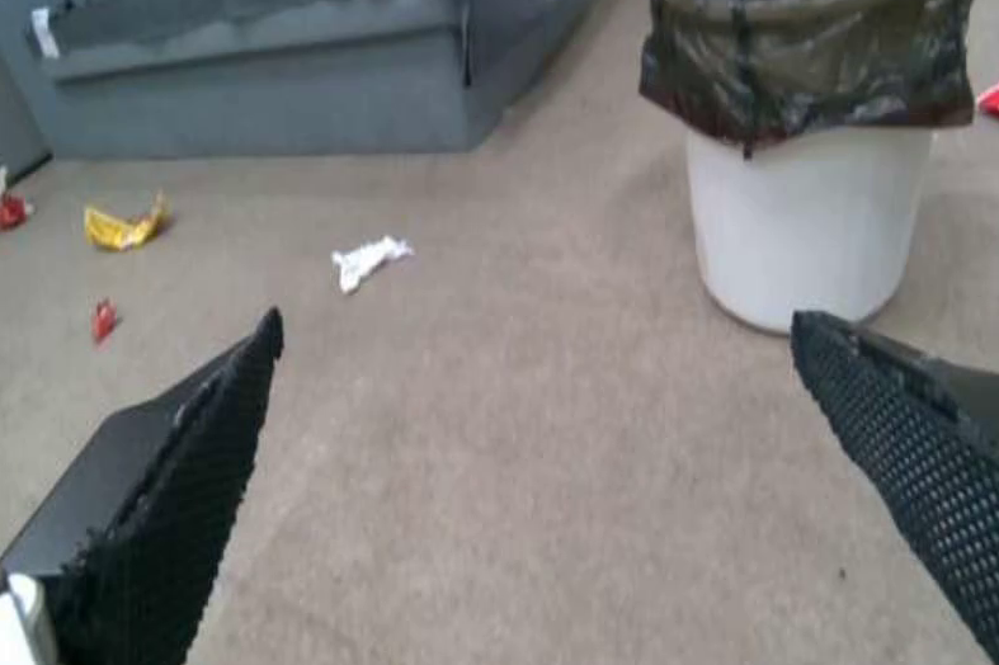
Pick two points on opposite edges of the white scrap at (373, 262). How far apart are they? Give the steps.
True span ≈ 11.2 cm
Endpoints: (337, 273), (413, 251)
Apparent span = √((413 − 337)² + (273 − 251)²) = 79 px
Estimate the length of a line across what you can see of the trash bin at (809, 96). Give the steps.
True span ≈ 27.0 cm
Endpoints: (642, 76), (971, 117)
Apparent span = √((971 − 642)² + (117 − 76)²) = 332 px
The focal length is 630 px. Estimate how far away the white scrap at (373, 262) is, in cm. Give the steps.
Depth = focal length × true span ÷ apparent span = 630 × 11.2 ÷ 79 = 89.3 cm
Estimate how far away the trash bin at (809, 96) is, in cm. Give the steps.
Depth = focal length × true span ÷ apparent span = 630 × 27.0 ÷ 332 = 51.2 cm
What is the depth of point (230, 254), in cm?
107.5
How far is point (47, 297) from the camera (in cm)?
117.2
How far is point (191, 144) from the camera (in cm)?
149.2
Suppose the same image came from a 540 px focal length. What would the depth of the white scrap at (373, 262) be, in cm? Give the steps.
Depth = focal length × true span ÷ apparent span = 540 × 11.2 ÷ 79 = 76.6 cm
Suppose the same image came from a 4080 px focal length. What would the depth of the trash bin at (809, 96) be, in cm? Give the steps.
Depth = focal length × true span ÷ apparent span = 4080 × 27.0 ÷ 332 = 331.8 cm
